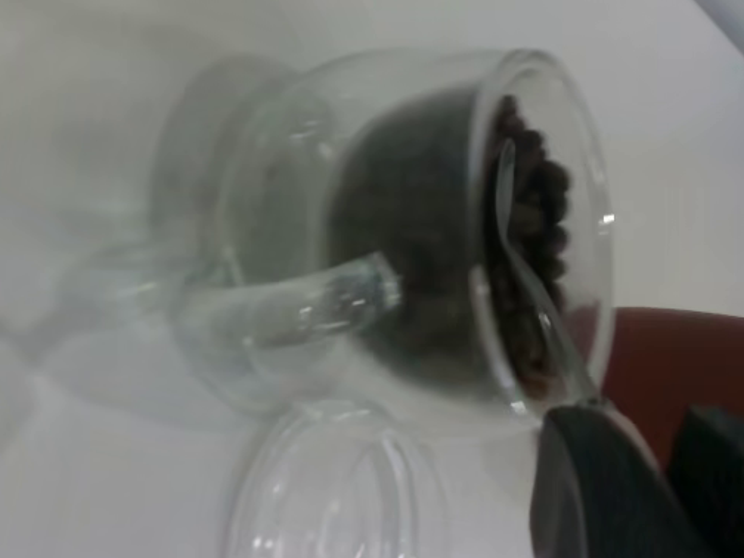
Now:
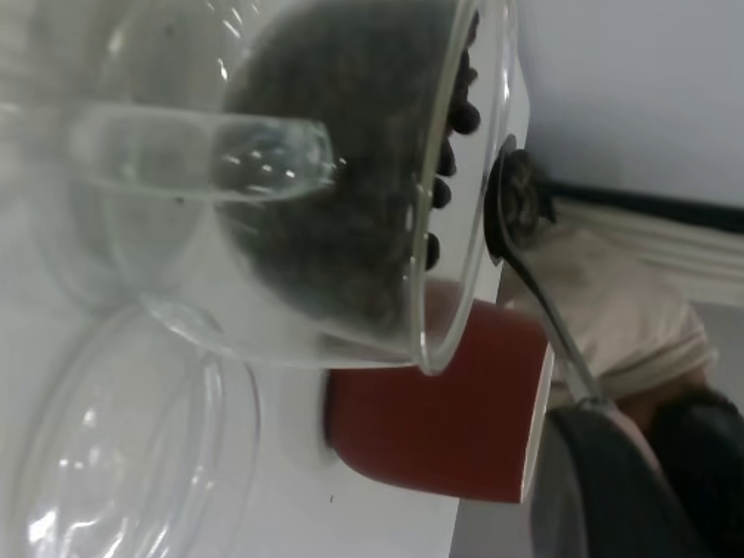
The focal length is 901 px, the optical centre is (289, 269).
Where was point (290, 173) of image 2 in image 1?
[362, 300]
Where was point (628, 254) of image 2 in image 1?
out of view
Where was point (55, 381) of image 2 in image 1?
[238, 485]
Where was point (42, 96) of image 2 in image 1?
[171, 260]
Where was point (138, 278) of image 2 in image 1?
[297, 379]
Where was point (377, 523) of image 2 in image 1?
hidden
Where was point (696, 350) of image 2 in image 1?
out of view
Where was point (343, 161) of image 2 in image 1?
[408, 271]
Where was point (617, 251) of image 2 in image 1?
out of view
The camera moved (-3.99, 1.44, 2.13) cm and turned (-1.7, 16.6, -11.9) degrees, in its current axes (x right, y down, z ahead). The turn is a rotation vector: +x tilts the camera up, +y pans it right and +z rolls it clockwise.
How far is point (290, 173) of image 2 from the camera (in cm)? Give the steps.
Same point in image 1: (362, 300)
Lens distortion: small
Without the rotation = (362, 300) rotated by (1.7, -16.6, 11.9) degrees = (95, 261)
Disparity in x = 95 − 290 = -195 px
Pixels from centre = 95 − 289 = -194 px
Depth = (focal length × move right − pixels from centre × move ahead) / disparity = (901 × (-3.99) − (-194) × 2.13) / (-195) = (-3594.99 − (-413.22)) / (-195) = -3181.77 / (-195) = 16.3 cm
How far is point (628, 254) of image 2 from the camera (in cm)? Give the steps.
Same point in image 1: out of view, so can't triangulate
Estimated depth ≈ 138.7 cm
